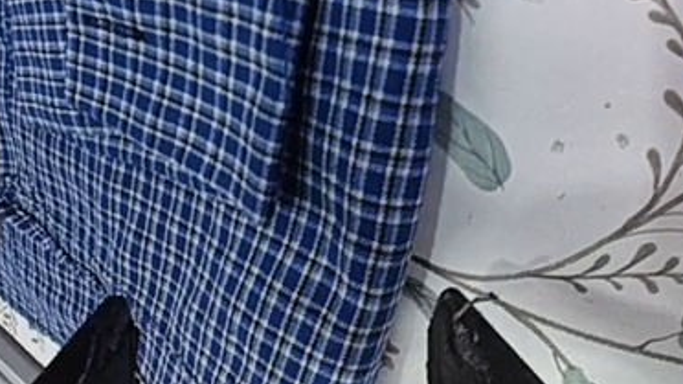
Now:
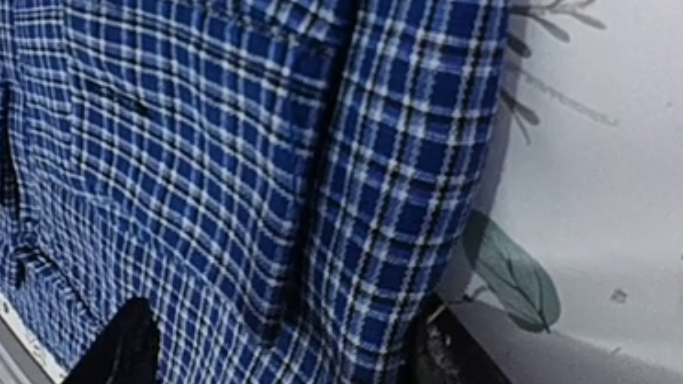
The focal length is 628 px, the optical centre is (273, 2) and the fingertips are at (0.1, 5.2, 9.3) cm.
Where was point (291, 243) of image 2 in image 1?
[284, 123]
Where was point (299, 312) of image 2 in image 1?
[295, 193]
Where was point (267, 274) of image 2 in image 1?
[263, 153]
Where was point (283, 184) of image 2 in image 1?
[276, 70]
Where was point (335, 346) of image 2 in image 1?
[338, 208]
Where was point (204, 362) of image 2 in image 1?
[197, 270]
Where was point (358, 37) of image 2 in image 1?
out of view
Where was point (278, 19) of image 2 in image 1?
out of view
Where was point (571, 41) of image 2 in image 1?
out of view
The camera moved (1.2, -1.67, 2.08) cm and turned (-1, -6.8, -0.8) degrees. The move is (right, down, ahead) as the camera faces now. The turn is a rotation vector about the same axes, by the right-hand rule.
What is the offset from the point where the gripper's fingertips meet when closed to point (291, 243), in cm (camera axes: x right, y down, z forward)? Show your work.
In image 1: (284, 123)
Lens distortion: too large to triangulate
Depth ~ 9.1 cm
Right of the camera ~ 0.3 cm
Down from the camera ~ 3.7 cm
From the fingertips = (right, down, depth) - fingertips = (0.3, 3.7, 9.1) - (0.1, 5.2, 9.3) = (0.2, -1.5, -0.2) cm
Between the fingers? maybe
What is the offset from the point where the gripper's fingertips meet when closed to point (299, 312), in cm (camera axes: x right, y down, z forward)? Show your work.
In image 1: (295, 193)
Lens distortion: too large to triangulate
Depth ~ 9.6 cm
Right of the camera ~ 0.4 cm
Down from the camera ~ 5.2 cm
From the fingertips = (right, down, depth) - fingertips = (0.4, 5.2, 9.6) - (0.1, 5.2, 9.3) = (0.3, 0.0, 0.3) cm
Between the fingers? yes
